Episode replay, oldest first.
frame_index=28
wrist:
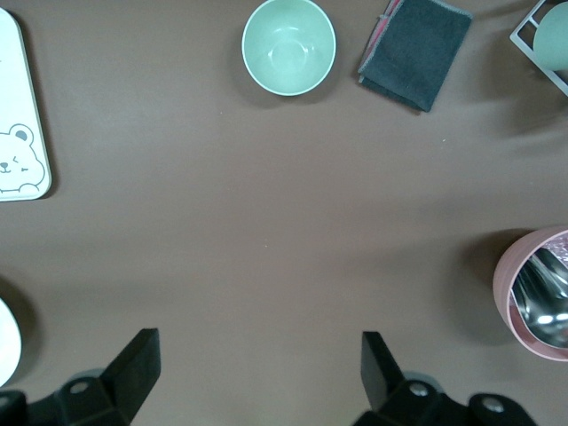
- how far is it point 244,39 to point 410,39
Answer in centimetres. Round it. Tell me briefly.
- From point 244,39 to point 410,39 it is 23 centimetres.
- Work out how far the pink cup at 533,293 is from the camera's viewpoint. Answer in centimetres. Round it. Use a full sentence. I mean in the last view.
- The pink cup at 533,293 lies at roughly 52 centimetres from the camera.
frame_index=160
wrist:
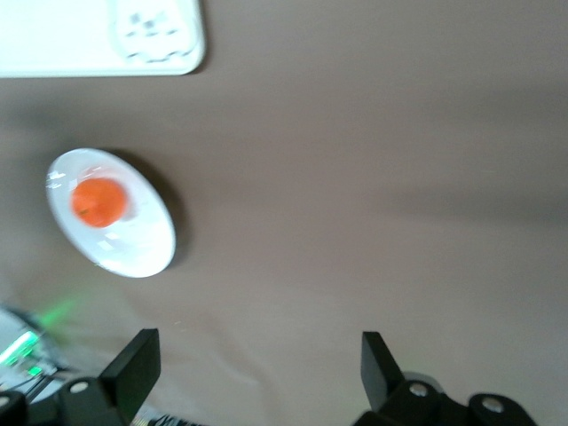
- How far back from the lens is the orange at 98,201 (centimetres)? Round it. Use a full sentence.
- The orange at 98,201 appears at a camera distance of 49 centimetres.
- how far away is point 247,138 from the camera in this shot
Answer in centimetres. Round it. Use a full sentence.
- From the viewpoint of this photo, point 247,138 is 43 centimetres away.
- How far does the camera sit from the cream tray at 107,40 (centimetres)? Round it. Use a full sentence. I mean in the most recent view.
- The picture puts the cream tray at 107,40 at a depth of 42 centimetres.
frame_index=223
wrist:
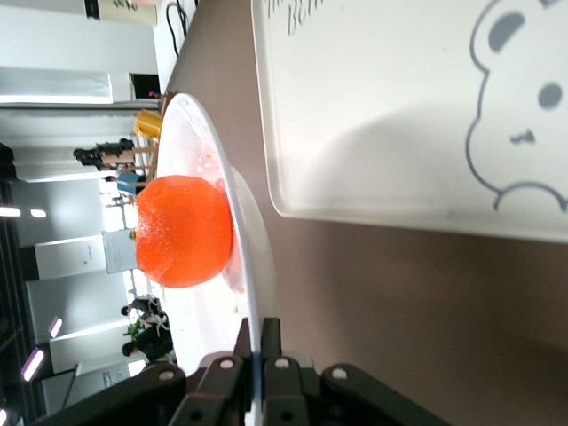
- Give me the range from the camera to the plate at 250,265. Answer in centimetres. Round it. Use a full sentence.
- The z-distance from the camera to the plate at 250,265 is 14 centimetres.
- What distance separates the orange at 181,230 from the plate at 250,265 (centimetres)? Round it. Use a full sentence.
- In the real scene, the orange at 181,230 and the plate at 250,265 are separated by 7 centimetres, point to point.
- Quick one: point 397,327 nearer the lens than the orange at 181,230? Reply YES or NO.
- NO
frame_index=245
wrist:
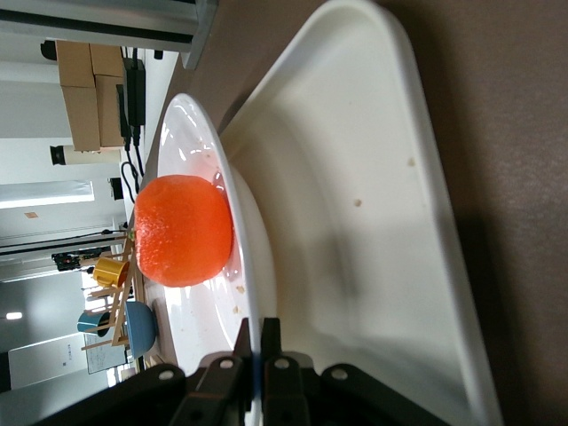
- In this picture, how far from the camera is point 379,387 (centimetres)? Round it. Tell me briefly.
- The distance from the camera to point 379,387 is 10 centimetres.
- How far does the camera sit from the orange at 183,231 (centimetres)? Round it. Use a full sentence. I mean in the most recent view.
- The camera is separated from the orange at 183,231 by 19 centimetres.
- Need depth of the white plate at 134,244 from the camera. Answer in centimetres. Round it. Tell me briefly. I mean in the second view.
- The white plate at 134,244 sits 58 centimetres from the camera.
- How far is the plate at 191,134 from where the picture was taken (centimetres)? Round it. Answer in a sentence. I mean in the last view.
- The distance from the camera to the plate at 191,134 comes out to 22 centimetres.
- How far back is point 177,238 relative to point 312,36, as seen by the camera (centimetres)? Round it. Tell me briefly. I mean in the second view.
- The range offset of point 177,238 beyond point 312,36 is 20 centimetres.
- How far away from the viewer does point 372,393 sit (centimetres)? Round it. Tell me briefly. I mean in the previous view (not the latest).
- Point 372,393 has a depth from the camera of 10 centimetres.
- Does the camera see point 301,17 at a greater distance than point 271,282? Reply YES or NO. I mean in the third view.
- YES
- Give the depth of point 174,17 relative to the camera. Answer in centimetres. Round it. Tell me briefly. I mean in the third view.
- The camera sees point 174,17 at a depth of 82 centimetres.
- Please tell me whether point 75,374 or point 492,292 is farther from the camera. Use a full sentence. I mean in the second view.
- Between point 75,374 and point 492,292, the more distant from the lens is point 75,374.
